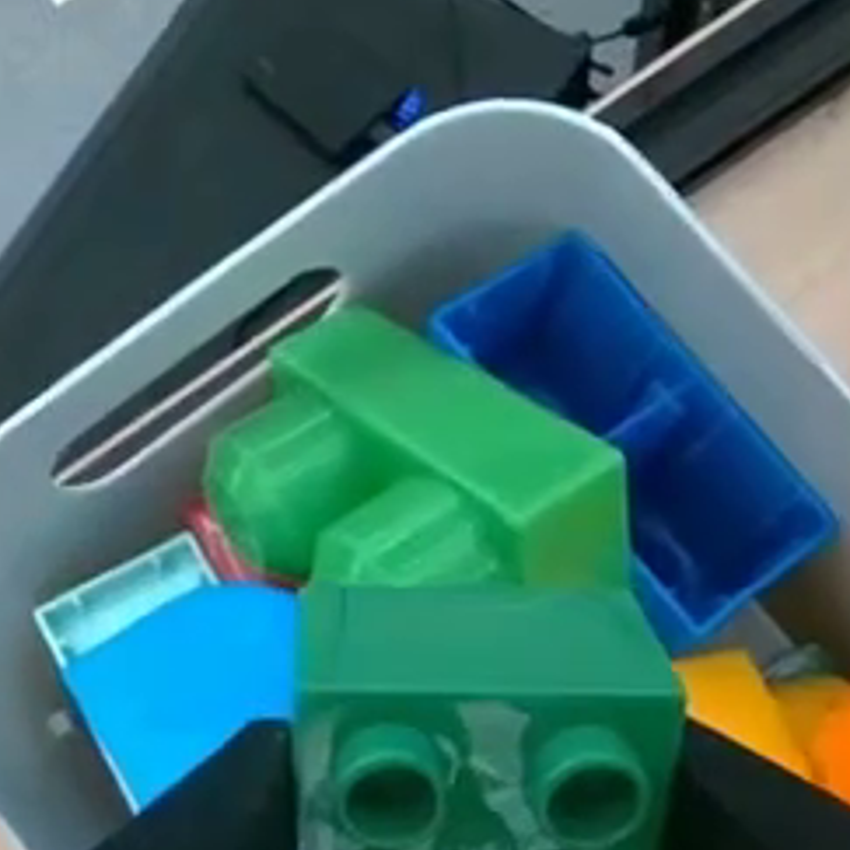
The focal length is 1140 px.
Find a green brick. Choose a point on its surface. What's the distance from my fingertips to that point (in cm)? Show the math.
Where the fingertips would meet: at (449, 754), depth ≈ 11.0 cm
Green brick: at (487, 690), depth ≈ 8.7 cm
Forward = object depth − fingertip depth = 8.7 − 11.0 = -2.3 cm
Right of the fingertips ≈ 0.1 cm
Down from the fingertips ≈ -0.9 cm
Total distance = √(forward² + right² + down²) = √((-2.3)² + 0.1² + (-0.9)²) = 2.5 cm
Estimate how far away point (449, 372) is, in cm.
16.2
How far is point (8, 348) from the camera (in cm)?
67.3
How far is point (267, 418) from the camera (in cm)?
17.3
